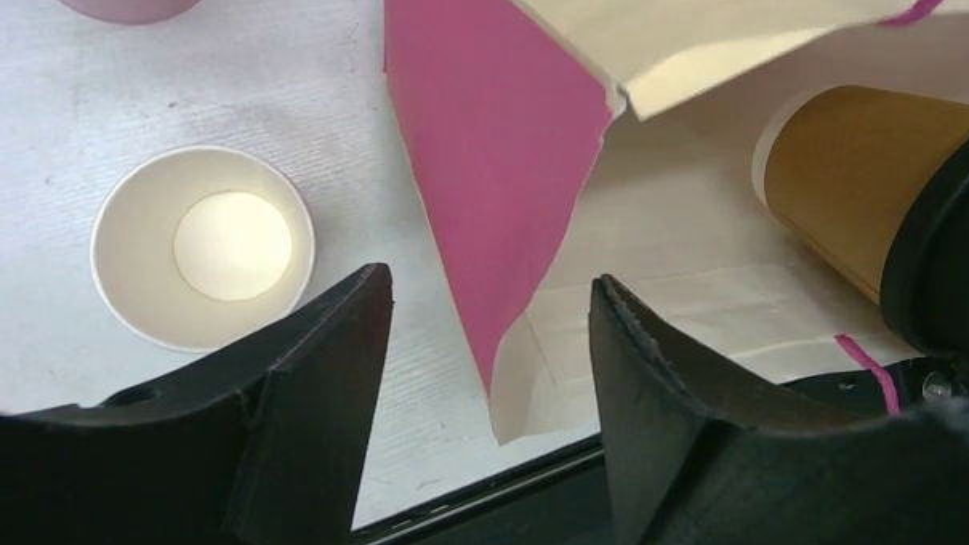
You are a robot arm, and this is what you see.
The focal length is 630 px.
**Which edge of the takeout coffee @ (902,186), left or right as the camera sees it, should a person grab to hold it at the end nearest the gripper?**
left

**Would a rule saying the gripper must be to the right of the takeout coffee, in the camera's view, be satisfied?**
no

